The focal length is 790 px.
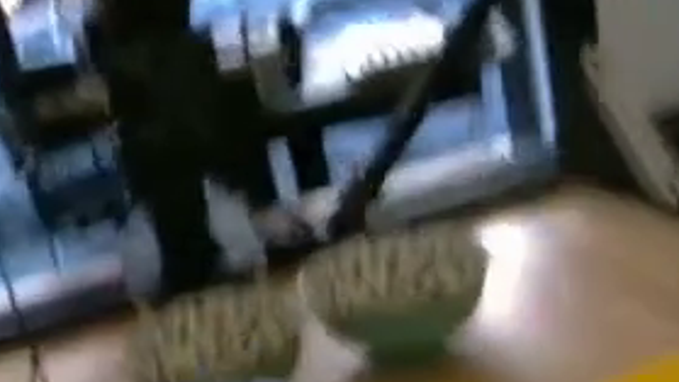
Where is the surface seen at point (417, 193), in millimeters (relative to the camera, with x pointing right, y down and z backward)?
(70, 4, -792)

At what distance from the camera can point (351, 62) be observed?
4.074 feet

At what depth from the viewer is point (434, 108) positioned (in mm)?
741

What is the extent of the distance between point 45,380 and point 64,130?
0.23 m

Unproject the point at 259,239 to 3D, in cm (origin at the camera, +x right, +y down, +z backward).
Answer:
(-7.7, 4.6, -74.1)

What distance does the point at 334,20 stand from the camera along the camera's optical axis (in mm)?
3284

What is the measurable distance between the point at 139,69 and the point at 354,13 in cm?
286.2

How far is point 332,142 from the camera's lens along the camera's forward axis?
1.13 m

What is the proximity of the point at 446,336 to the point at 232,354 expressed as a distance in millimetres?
143

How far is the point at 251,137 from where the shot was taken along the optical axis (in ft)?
3.76

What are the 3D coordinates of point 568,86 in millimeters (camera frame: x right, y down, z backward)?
(193, -88, -752)

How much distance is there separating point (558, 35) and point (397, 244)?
26.5 centimetres

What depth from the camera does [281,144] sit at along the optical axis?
44.81 inches

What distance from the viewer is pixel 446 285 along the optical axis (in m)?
0.56

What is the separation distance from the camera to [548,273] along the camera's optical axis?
0.61m

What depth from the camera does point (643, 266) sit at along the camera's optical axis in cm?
59.1
